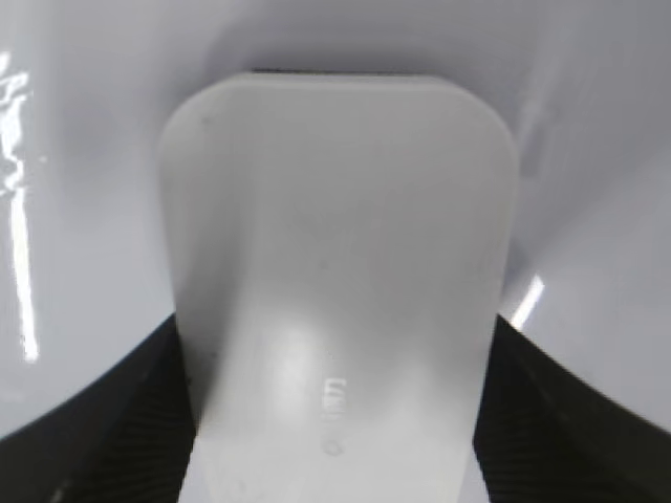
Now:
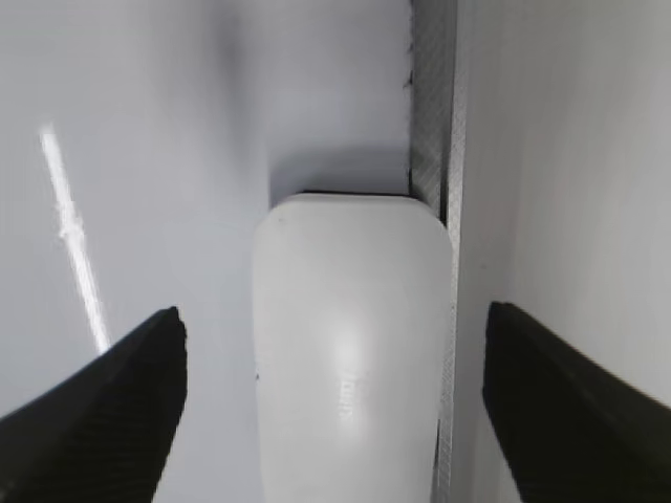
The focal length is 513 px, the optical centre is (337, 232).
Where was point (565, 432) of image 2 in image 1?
on the gripper
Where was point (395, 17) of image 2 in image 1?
out of view
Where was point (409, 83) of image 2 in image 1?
out of view
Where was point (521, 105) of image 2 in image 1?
out of view
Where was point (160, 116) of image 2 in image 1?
out of view
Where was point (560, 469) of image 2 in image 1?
on the gripper
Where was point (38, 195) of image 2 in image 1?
out of view
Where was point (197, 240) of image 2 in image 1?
out of view
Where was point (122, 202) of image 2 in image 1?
out of view
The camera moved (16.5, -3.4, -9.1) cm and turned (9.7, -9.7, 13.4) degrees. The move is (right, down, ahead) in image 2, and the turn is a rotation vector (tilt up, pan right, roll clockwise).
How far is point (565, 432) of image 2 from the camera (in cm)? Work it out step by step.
Match in image 1: it moves with the camera, so can't triangulate
Estimated depth ≈ 8.3 cm
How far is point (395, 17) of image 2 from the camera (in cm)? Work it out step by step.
Match in image 1: out of view, so can't triangulate
Estimated depth ≈ 16.7 cm
